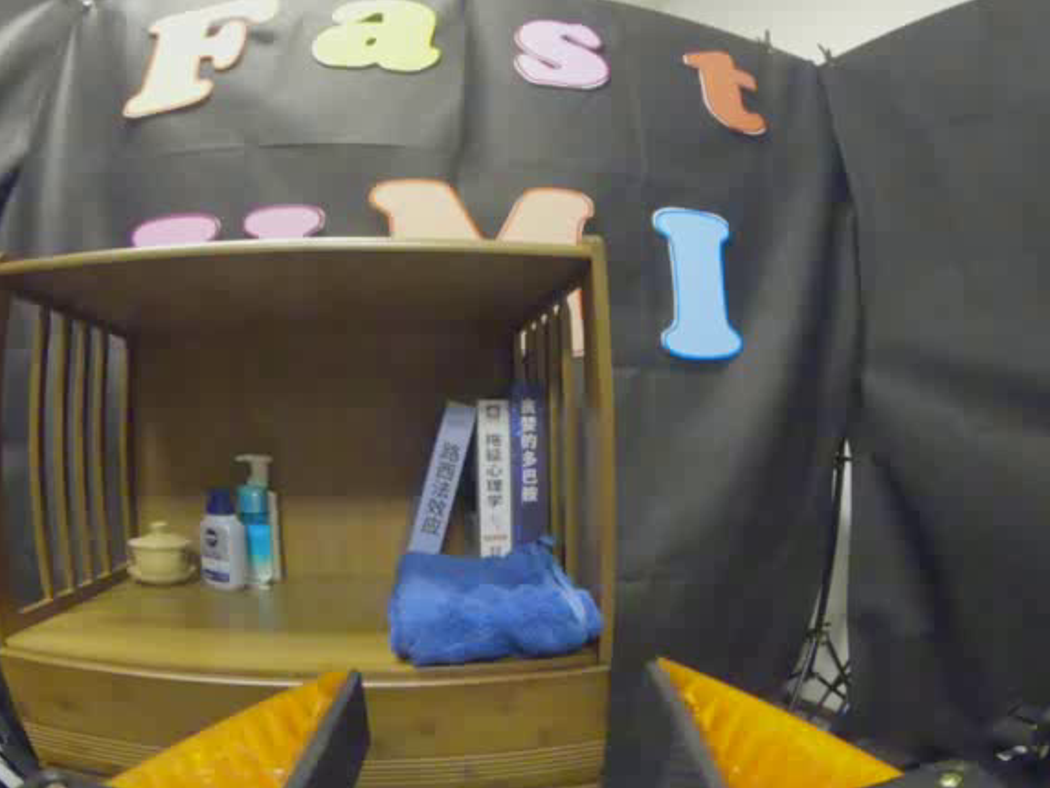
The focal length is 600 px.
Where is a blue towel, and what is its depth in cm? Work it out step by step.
Location: (481, 608)
Opposite edges: (390, 613), (588, 594)
Apparent size = √((588 - 390)² + (613 - 594)²) = 199 px
Actual size ≈ 16.0 cm
Distance = focal length × actual size / apparent size = 600 × 16.0 / 199 = 48.2 cm
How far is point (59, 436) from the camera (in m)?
0.51
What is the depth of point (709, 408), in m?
0.97
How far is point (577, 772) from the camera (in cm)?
46.2
